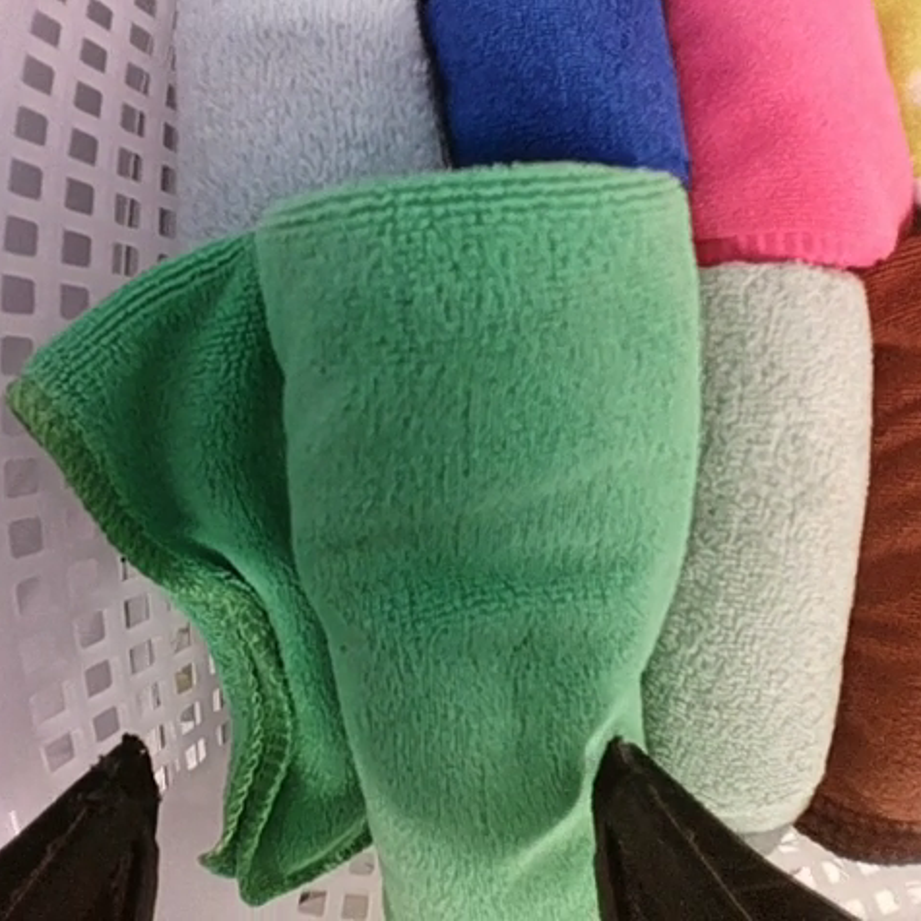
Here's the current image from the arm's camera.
Operator: TCP to the bright green towel at <483, 330>, side/vertical/depth components?
[A] 1.3 cm right / 6.7 cm down / 1.2 cm forward [B] 1.3 cm right / 6.7 cm up / 1.2 cm forward
Robot: [B] 1.3 cm right / 6.7 cm up / 1.2 cm forward
Operator: In the image seen by the wrist camera, must the arm shift upward or downward to aim at the pale grey roll at <303, 92>?
[A] down [B] up
Robot: [B] up
Operator: How far must you still advance to be level with the pale grey roll at <303, 92>?
[A] 6.6 cm [B] 1.4 cm [C] 3.1 cm [D] 0.6 cm
Robot: [A] 6.6 cm
Operator: Do we move right or left to line up with the pink roll at <797, 146>?
[A] right [B] left
Robot: [A] right
Operator: How far does the TCP still need to travel forward to reach the level of the pink roll at <797, 146>?
[A] 5.2 cm [B] 2.8 cm
Robot: [A] 5.2 cm
Operator: wrist camera: gripper needs up or down to point at the pink roll at <797, 146>?
[A] up [B] down
Robot: [A] up
Operator: Is the pale grey roll at <303, 92> left or right of the robot hand?
[A] right [B] left
Robot: [B] left
